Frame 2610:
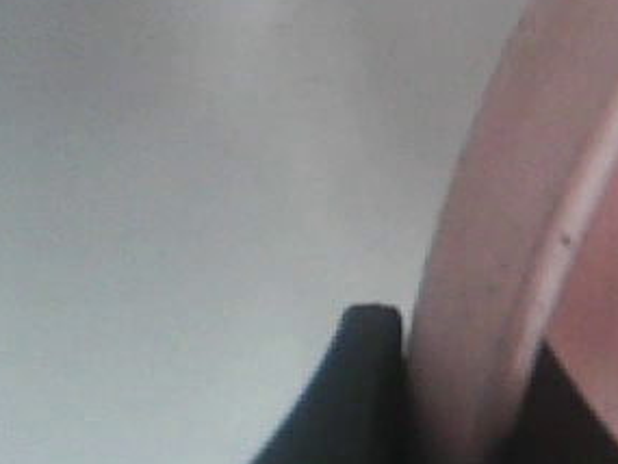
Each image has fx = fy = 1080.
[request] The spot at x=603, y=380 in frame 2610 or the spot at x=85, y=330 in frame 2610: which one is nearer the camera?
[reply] the spot at x=603, y=380 in frame 2610
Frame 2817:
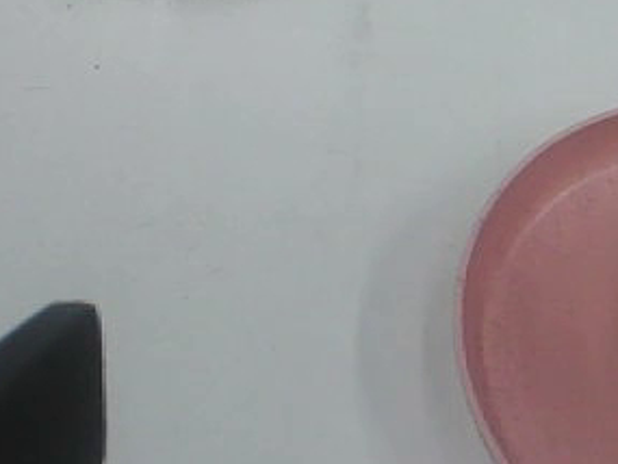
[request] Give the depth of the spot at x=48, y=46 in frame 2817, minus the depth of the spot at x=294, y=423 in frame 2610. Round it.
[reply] 0.41 meters
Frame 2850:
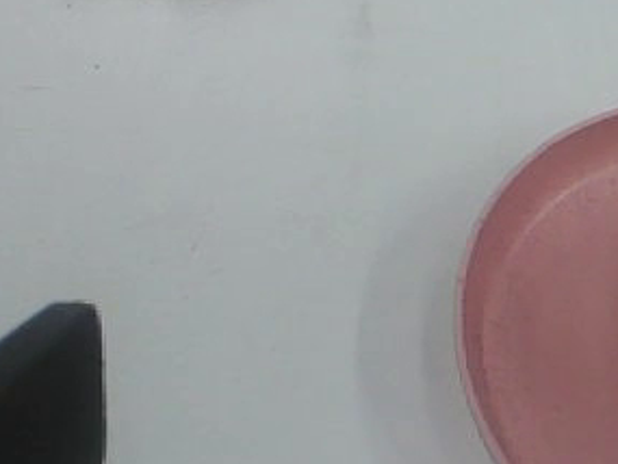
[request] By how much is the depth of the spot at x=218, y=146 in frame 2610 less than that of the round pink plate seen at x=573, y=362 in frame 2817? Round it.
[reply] 0.19 meters
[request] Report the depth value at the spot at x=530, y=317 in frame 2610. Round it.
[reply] 0.09 meters
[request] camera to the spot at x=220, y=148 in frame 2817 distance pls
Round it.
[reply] 0.46 meters
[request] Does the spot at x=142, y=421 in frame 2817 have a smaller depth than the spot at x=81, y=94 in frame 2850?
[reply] yes
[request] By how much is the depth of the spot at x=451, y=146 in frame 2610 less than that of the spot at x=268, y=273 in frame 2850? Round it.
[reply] 0.20 meters
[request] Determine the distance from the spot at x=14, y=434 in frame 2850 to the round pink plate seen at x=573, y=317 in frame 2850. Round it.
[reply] 0.32 meters
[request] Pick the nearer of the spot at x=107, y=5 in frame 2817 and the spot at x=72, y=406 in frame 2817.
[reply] the spot at x=72, y=406 in frame 2817
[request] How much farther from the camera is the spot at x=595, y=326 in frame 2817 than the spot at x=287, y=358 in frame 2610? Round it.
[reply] 0.18 meters
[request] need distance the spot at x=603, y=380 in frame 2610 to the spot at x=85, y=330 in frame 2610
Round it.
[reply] 0.09 meters
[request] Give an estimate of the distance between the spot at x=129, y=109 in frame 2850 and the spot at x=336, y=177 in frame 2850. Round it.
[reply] 0.10 meters
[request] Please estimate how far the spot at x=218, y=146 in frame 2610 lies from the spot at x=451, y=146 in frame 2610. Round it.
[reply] 0.05 meters
